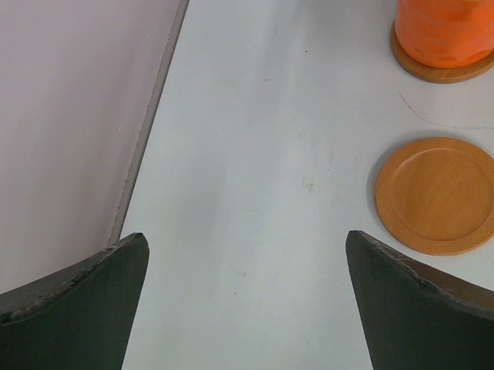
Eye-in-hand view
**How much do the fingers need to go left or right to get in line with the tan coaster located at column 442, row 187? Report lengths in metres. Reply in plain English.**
The lateral move that lines the hand up with the tan coaster located at column 442, row 187 is 0.145 m to the right.

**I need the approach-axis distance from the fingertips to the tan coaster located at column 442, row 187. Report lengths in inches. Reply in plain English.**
Moving straight along its axis, the tool tip reaches the level of the tan coaster located at column 442, row 187 after 3.6 in.

